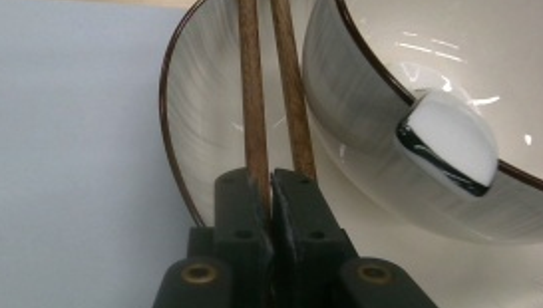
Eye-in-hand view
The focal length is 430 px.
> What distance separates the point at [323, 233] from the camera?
78 millimeters from the camera.
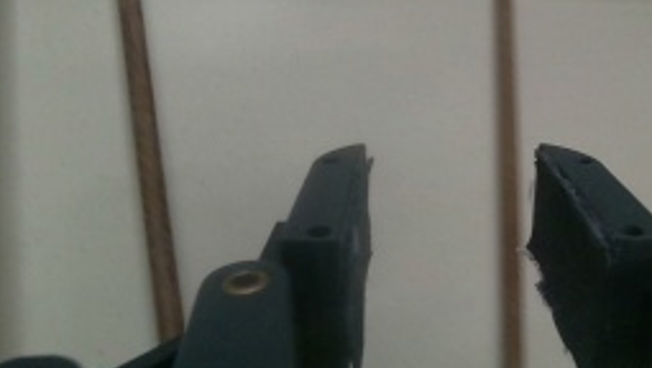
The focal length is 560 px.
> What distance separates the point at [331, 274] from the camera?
78 millimeters from the camera.
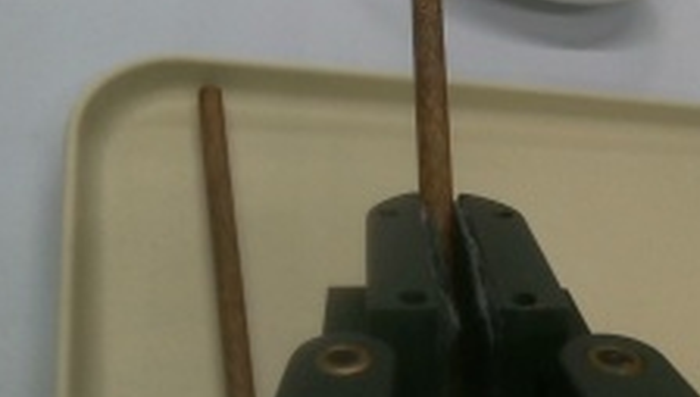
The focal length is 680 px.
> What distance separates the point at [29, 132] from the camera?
190 millimeters from the camera.
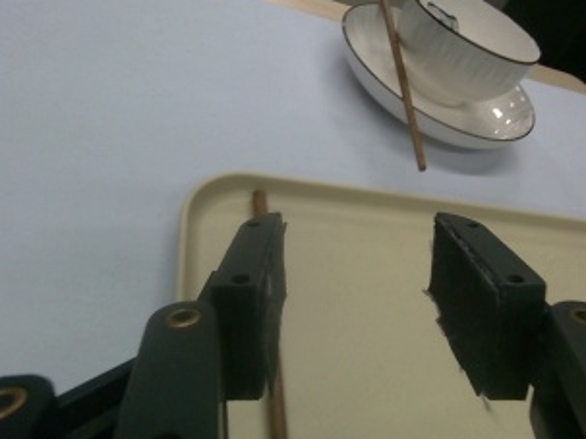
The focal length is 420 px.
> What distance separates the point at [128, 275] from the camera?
178 millimeters from the camera.
